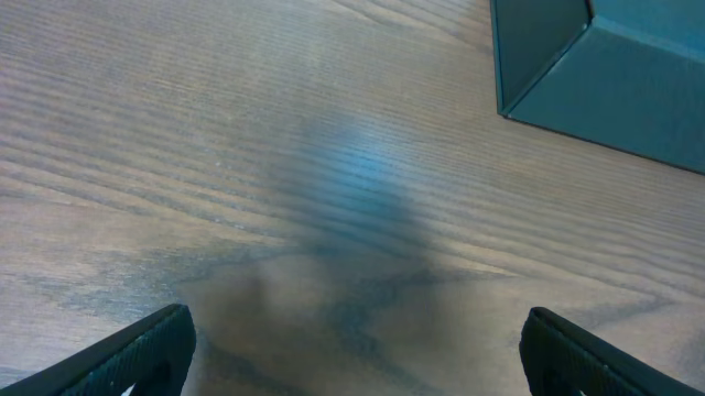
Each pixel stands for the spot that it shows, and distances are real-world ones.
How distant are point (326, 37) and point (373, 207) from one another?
0.426ft

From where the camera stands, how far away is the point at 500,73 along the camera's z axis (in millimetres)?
268

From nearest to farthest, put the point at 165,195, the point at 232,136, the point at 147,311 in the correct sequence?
the point at 147,311 < the point at 165,195 < the point at 232,136

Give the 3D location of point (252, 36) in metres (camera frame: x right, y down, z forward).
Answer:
(-0.067, -0.106, 0.233)

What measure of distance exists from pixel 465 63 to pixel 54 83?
0.26m

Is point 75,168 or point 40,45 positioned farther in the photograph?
point 40,45

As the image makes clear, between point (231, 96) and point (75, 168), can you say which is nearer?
point (75, 168)

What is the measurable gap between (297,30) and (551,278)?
22.8 centimetres

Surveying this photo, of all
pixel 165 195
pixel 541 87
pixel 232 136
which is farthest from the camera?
pixel 541 87

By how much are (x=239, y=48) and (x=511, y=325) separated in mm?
229

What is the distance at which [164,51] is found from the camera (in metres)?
0.21

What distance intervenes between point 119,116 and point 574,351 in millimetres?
219

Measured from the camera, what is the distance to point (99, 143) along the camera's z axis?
179 mm

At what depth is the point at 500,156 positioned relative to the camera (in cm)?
24.0

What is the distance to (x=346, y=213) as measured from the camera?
19.5 centimetres

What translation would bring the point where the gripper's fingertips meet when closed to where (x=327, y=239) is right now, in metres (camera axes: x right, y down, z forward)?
(-0.014, -0.012, 0.092)

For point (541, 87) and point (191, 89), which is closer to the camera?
point (191, 89)

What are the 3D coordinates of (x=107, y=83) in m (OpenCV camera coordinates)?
(-0.136, -0.063, 0.194)

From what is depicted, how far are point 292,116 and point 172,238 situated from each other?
0.10 m

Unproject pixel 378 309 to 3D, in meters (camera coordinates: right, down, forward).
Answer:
(0.011, 0.055, 0.177)

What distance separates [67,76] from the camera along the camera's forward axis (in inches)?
7.48

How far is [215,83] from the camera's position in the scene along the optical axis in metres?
0.21

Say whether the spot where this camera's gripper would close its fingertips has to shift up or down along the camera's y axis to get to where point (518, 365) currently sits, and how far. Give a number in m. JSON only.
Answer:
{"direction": "down", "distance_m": 0.052}

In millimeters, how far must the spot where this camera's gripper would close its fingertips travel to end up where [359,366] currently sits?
82

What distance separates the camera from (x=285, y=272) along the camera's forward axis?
0.572ft

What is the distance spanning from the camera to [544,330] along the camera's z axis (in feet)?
0.28

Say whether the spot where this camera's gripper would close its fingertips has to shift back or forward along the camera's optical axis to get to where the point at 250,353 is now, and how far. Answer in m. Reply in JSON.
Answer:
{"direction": "forward", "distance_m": 0.061}
